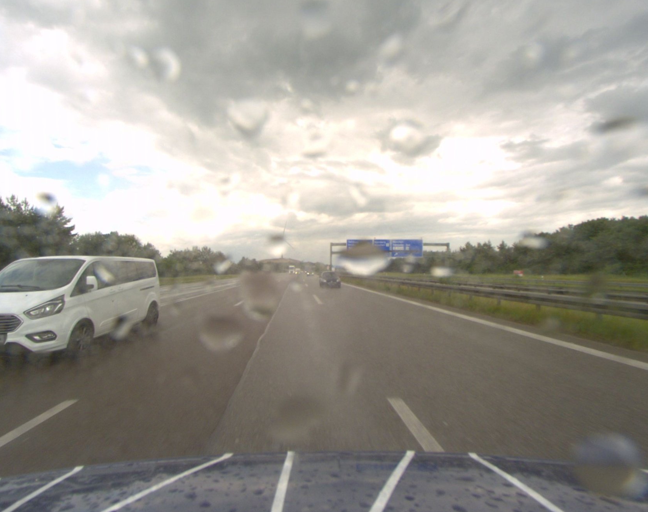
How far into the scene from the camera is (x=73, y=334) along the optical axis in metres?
5.91

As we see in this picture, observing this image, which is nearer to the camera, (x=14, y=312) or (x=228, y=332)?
(x=14, y=312)

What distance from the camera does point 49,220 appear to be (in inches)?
1398

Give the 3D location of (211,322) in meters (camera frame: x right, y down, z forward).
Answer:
(-3.83, 2.22, 11.33)

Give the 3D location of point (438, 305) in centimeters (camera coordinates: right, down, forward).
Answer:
(460, 209, 1511)

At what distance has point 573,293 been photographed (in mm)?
13639

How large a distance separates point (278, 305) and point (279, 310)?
5.94 feet

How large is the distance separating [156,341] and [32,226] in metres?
33.9

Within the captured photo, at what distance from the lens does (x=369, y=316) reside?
1240 cm

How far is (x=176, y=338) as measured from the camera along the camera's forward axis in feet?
27.8

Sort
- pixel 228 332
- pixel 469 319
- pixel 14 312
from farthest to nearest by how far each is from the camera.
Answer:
1. pixel 469 319
2. pixel 228 332
3. pixel 14 312

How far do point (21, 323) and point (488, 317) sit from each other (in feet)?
38.8

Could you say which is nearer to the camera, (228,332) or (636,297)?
(228,332)

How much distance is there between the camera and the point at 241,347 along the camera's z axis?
7521mm

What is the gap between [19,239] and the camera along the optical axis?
30.6 meters

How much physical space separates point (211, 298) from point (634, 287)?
42666 mm

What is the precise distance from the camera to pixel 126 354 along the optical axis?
6.94 m

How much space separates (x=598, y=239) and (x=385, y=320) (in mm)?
87815

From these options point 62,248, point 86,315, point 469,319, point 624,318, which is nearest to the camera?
point 86,315

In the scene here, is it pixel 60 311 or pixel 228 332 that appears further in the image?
pixel 228 332

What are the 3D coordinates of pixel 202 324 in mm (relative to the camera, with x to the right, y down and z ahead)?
(-4000, 2218, 10958)

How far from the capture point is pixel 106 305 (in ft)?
23.2

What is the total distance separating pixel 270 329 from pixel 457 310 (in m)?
7.43
